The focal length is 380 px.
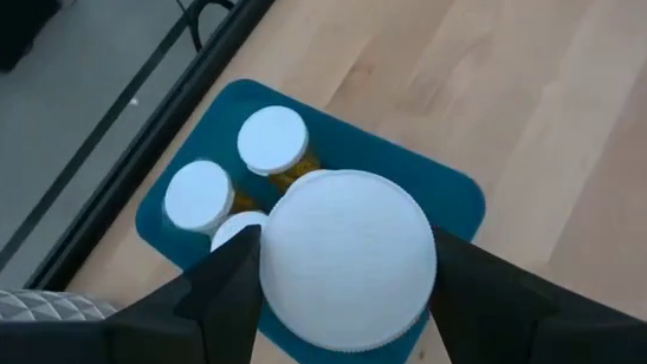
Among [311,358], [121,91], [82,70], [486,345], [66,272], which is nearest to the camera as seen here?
[486,345]

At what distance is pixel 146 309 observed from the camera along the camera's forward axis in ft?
0.200

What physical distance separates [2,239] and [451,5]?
187.4 centimetres

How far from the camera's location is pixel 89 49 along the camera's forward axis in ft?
5.806

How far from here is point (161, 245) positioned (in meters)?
0.231

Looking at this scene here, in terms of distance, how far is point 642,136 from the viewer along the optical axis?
24.9cm

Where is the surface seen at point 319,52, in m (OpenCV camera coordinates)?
(-0.003, -0.114, 0.335)

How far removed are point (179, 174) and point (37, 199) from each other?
66.47 inches

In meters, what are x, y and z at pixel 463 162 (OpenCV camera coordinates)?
(0.097, -0.014, 0.271)

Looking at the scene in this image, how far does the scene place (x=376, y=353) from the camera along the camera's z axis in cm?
18.9

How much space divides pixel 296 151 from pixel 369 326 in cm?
15.2

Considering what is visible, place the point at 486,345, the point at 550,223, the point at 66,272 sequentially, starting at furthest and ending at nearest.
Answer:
the point at 66,272 > the point at 550,223 > the point at 486,345

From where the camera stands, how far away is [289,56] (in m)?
0.342

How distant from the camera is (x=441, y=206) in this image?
21.3cm

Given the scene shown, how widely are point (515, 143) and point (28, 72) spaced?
2.291 m

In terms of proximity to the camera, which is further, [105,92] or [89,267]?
[105,92]

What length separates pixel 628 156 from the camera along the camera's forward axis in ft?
0.811

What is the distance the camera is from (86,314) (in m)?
0.241

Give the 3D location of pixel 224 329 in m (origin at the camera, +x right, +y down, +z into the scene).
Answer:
(-0.018, 0.027, 0.070)

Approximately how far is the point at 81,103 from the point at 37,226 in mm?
560

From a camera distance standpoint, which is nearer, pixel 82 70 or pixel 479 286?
pixel 479 286

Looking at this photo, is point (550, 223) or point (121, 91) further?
point (121, 91)

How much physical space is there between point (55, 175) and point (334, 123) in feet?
5.679
